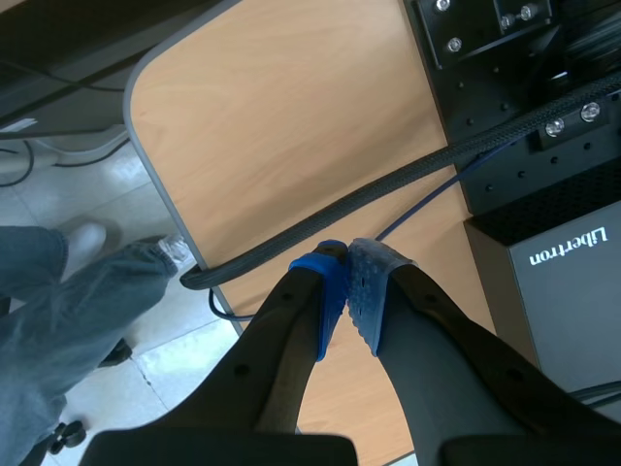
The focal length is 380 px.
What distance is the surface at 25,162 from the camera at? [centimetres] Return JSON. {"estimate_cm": 101.3}
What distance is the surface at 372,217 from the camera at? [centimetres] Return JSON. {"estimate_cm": 33.5}
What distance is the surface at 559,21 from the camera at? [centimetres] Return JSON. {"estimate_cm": 23.6}
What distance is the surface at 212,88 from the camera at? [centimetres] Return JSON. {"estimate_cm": 30.0}
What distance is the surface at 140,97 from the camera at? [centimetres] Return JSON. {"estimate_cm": 30.0}
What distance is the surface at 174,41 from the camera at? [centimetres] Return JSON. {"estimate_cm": 28.9}
